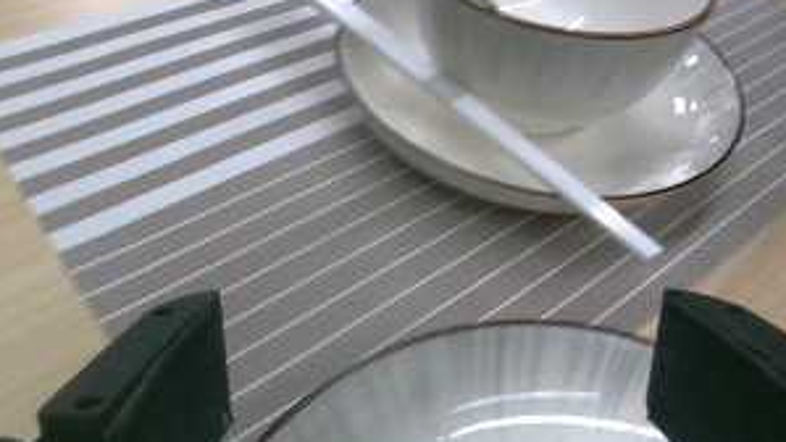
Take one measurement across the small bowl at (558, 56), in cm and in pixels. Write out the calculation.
Physical span ≈ 9.2 cm
Opposite edges: (432, 52), (684, 52)
Span in pixels = 684 - 432 = 252 px
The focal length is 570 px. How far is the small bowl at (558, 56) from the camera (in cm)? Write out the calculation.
Distance = focal length · physical span / span in pixels = 570 · 9.2 / 252 = 20.8 cm
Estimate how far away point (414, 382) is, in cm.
15.5
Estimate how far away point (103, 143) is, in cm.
24.8
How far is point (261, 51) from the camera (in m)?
0.297
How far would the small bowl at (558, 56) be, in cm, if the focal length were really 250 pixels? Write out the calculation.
Distance = focal length · physical span / span in pixels = 250 · 9.2 / 252 = 9.1 cm
